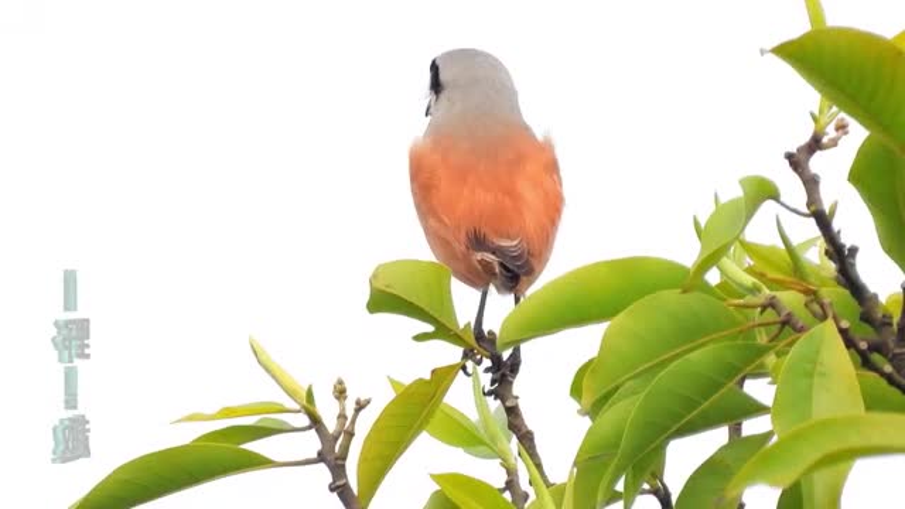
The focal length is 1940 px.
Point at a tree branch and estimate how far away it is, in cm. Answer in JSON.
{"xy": [844, 250], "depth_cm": 71.6}
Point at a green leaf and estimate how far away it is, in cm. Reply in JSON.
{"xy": [588, 296], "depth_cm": 76.6}
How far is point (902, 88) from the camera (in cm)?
67.6
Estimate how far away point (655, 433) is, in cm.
72.6
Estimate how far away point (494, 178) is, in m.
1.123
